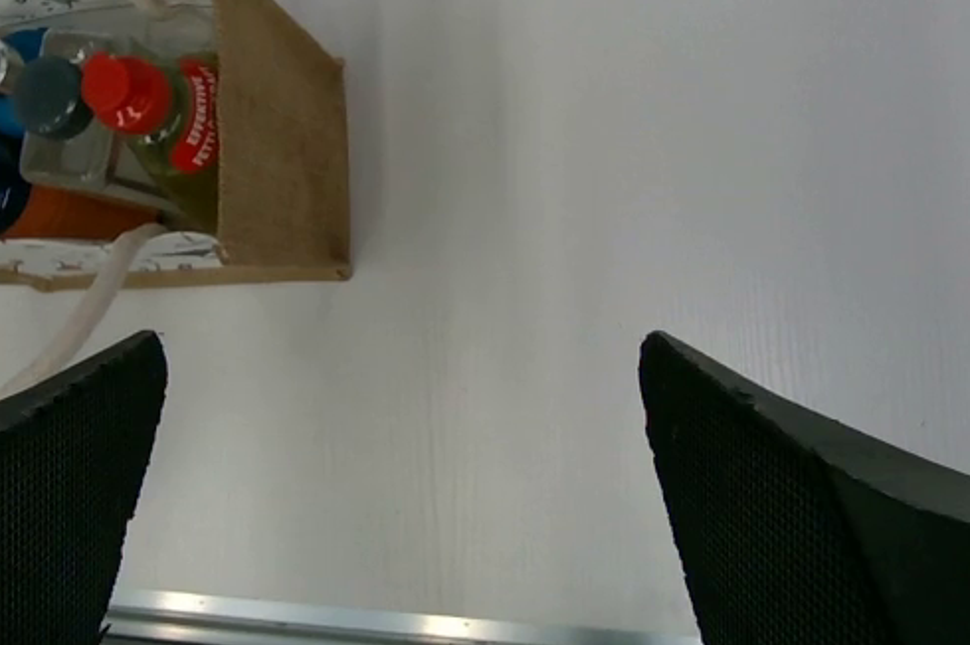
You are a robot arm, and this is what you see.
### What's the horizontal offset of the bag at (284, 230) from the tool tip in this view?
[A] 6.2 centimetres left
[B] 6.2 centimetres right
A

### How far past the fingertips, in the pointing direction, is the red cap at (125, 90)?
[A] 10.5 centimetres
[B] 15.1 centimetres
[C] 7.3 centimetres
[D] 21.9 centimetres
B

### In 3D, how far are the fingertips from the dark cap at (50, 109)?
[A] 24.8 centimetres
[B] 12.7 centimetres
A

### Before grasping the red cap at (125, 90), does the gripper need to go left?
[A] Yes
[B] No
A

